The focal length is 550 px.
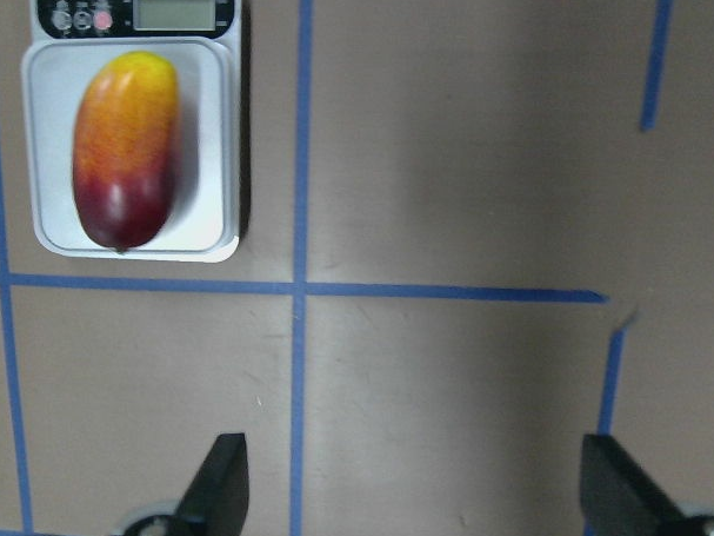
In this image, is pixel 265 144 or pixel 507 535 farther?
pixel 507 535

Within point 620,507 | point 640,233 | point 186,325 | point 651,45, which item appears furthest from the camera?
point 186,325

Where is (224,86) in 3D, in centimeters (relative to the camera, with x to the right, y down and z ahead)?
(-8.9, -12.2, 37.1)

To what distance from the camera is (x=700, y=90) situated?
0.37 m

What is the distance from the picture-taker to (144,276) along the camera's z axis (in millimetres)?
423

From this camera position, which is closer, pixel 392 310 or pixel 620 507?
pixel 620 507

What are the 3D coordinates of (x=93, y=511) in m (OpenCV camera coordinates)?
(-0.227, 0.210, 0.474)

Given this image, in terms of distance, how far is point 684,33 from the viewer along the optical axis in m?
0.36

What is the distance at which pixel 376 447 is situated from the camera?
0.44 metres

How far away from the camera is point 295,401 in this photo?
43.7 centimetres

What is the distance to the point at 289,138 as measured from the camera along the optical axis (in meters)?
0.39

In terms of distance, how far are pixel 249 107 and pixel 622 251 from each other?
0.29 metres

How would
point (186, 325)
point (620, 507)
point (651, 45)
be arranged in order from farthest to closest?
1. point (186, 325)
2. point (651, 45)
3. point (620, 507)

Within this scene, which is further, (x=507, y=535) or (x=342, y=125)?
(x=507, y=535)

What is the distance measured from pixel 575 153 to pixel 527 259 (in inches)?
3.19

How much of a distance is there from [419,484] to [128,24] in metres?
0.40

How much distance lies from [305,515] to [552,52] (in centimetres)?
40.3

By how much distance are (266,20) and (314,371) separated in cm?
25.7

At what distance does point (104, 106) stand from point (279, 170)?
0.393 feet

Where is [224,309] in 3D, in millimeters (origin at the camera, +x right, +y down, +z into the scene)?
(-102, 32, 425)

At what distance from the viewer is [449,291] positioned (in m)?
0.41

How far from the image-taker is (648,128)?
0.38 meters

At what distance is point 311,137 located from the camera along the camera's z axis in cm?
39.2
